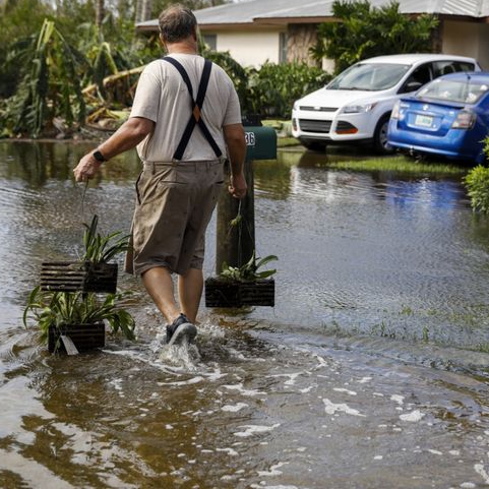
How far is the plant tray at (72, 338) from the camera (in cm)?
529.7
